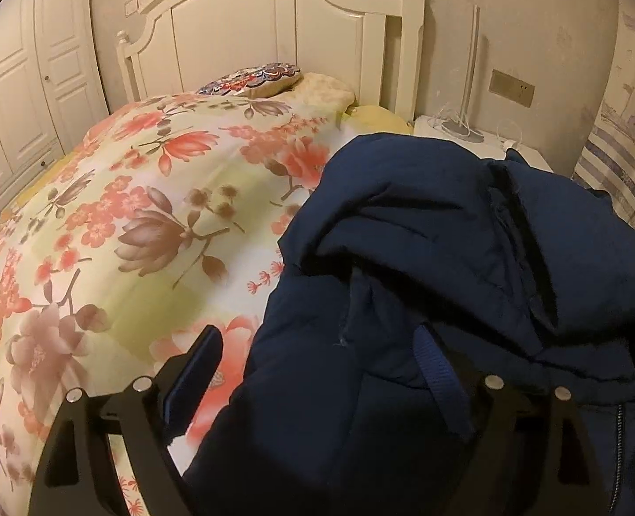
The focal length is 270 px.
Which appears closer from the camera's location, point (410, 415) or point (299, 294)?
point (410, 415)

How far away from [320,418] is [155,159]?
23.1 centimetres

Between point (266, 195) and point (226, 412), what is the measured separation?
0.168 metres

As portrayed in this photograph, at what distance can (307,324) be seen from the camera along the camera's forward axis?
132 millimetres

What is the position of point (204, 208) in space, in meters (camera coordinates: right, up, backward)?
(-0.083, 0.037, -0.187)

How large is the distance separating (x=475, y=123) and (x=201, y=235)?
3.346 feet

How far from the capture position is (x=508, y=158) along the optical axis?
0.266m

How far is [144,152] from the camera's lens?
20.3cm

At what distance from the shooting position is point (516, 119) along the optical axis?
0.699 metres

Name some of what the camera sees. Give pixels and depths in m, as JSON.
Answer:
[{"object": "white bedside table", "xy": [528, 156], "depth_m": 0.669}, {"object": "bulky navy-blue padded jacket", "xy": [430, 275], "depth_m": 0.107}]

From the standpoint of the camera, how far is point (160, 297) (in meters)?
0.146

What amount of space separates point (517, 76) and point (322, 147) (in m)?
0.910

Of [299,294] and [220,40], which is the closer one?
[299,294]

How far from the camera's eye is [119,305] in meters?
0.131

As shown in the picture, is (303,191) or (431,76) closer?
(303,191)

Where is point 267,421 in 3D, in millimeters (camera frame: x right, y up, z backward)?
(-22, -70, -100)

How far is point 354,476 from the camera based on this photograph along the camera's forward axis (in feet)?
0.276

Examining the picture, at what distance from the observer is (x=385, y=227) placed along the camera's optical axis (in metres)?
0.119
